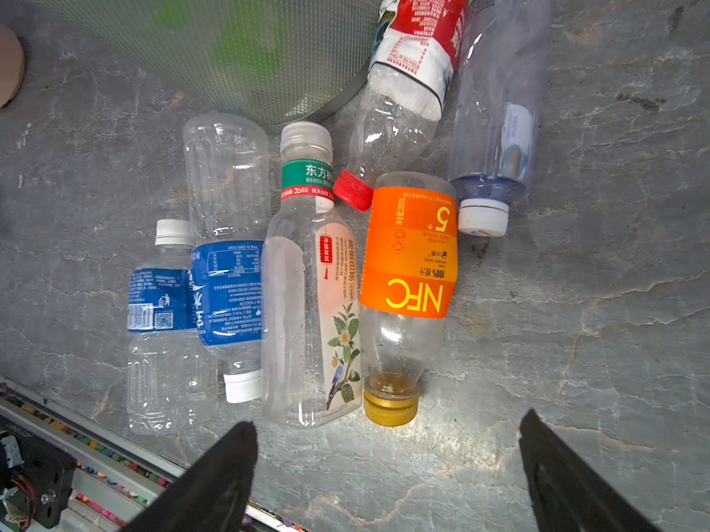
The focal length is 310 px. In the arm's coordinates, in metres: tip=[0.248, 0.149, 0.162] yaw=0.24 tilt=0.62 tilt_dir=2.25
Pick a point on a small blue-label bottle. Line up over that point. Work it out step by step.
Small blue-label bottle: pixel (158, 302)
Where the gripper would land: (442, 349)
Gap right in the picture ≈ -0.214 m
Gap up in the picture ≈ 0.034 m
Picture right, in the arm's axes = (cos(yaw), sin(yaw)) = (cos(0.24), sin(0.24)) = (0.971, 0.238)
Picture up, in the arm's axes = (-sin(yaw), cos(yaw)) = (-0.238, 0.971)
Move = gap right * picture right + gap up * picture up = -0.214 * (0.971, 0.238) + 0.034 * (-0.238, 0.971) = (-0.216, -0.018) m
Target = tip + move = (0.248, 0.149) + (-0.216, -0.018) = (0.032, 0.131) m
Length of the move = sqrt((-0.216)^2 + (-0.018)^2) = 0.217 m
Lined up already (within 0.02 m)? 0.217 >= 0.02, so no
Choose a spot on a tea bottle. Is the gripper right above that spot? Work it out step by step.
Tea bottle: pixel (310, 291)
Where the gripper would land: (442, 349)
Gap right in the picture ≈ -0.081 m
Gap up in the picture ≈ 0.042 m
Picture right, in the arm's axes = (cos(yaw), sin(yaw)) = (cos(0.24), sin(0.24)) = (0.971, 0.238)
Picture up, in the arm's axes = (-sin(yaw), cos(yaw)) = (-0.238, 0.971)
Move = gap right * picture right + gap up * picture up = -0.081 * (0.971, 0.238) + 0.042 * (-0.238, 0.971) = (-0.089, 0.022) m
Target = tip + move = (0.248, 0.149) + (-0.089, 0.022) = (0.159, 0.171) m
Length of the move = sqrt((-0.089)^2 + 0.022^2) = 0.092 m
Lined up (within 0.02 m)? 0.092 >= 0.02, so no
